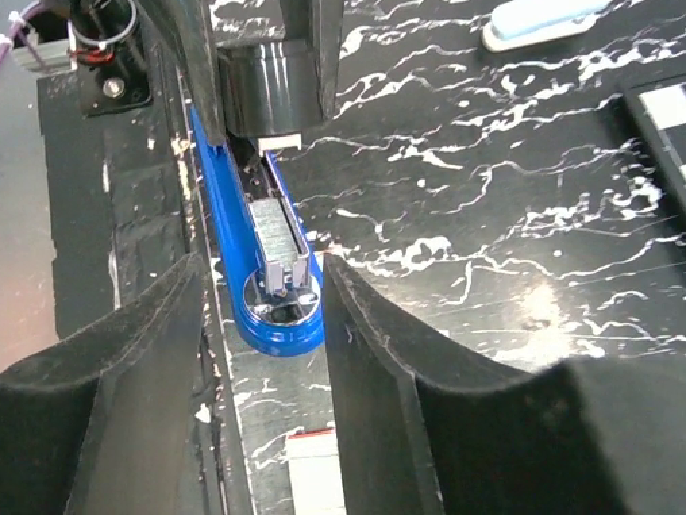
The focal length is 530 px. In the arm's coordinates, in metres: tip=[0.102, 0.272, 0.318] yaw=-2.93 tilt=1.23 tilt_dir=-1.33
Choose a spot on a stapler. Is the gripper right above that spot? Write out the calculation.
Stapler: pixel (286, 333)
Spot straight below the gripper: (267, 289)
Gap right in the picture ~ 0.006 m
Gap up in the picture ~ -0.013 m
Picture right, in the arm's axes = (cos(yaw), sin(yaw)) = (cos(-2.93), sin(-2.93)) = (-0.978, -0.210)
Picture up, in the arm's axes = (-sin(yaw), cos(yaw)) = (0.210, -0.978)
Move = gap right * picture right + gap up * picture up = 0.006 * (-0.978, -0.210) + (-0.013) * (0.210, -0.978) = (-0.009, 0.011) m
Target = tip + move = (0.102, 0.272) + (-0.009, 0.011) = (0.093, 0.283) m
Distance to move = sqrt((-0.009)**2 + 0.011**2) = 0.014 m
Lined up (within 0.02 m)? 0.014 < 0.02, so yes
